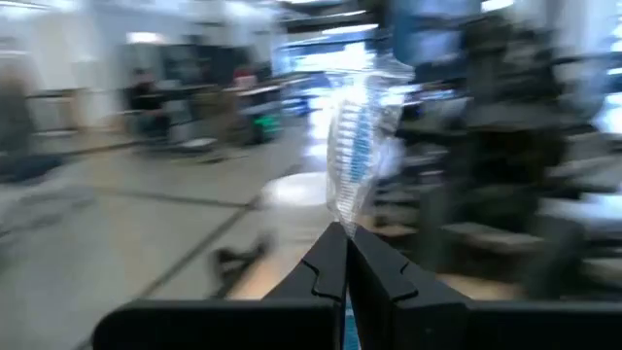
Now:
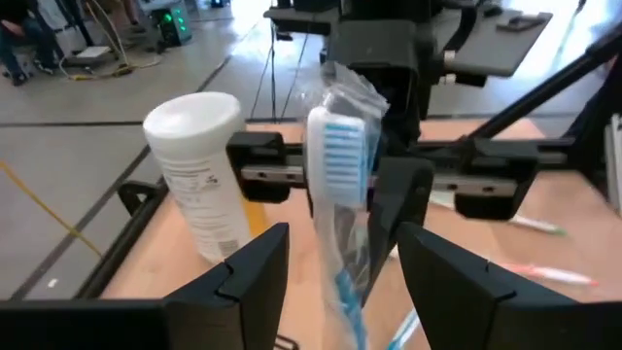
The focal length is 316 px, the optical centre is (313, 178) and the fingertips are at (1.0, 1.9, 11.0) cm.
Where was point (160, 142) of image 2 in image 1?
[284, 209]
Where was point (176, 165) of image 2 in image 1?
[290, 231]
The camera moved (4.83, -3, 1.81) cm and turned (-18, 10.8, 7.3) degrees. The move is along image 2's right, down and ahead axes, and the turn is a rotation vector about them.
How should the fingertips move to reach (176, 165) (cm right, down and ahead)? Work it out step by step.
Same point in image 1: (290, 231)
Lens distortion: small
With the camera's turn undone = (290, 231) rotated by (18, -10.8, -7.3) degrees = (229, 137)
Parallax in x = 229 - 176 = 53 px
Pixels from centre = 229 - 313 = -84 px
Depth = (focal length * move right - pixels from centre * move ahead) / parallax = (316 * 4.83 - (-84) * 1.81) / 53 = (1526.28 - (-152.04)) / 53 = 1678.32 / 53 = 31.7 cm
Right of the camera = (x - centre x) * depth / focal length = (176 - 313) * 31.7 / 316 = -13.7 cm
Down from the camera = (y - centre y) * depth / focal length = (165 - 178) * 31.7 / 316 = -1.3 cm
From the fingertips = (right, down, depth) - fingertips = (-13.7, -1.3, 31.7) - (1.0, 1.9, 11.0) = (-14.7, -3.2, 20.7) cm
Between the fingers? no
